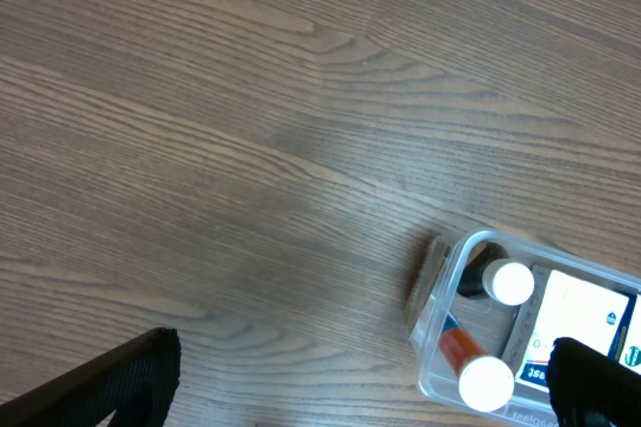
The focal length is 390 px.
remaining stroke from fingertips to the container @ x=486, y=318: 0.23 m
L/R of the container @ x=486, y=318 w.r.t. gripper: right
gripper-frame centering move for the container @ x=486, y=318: 0.12 m right and 0.19 m down
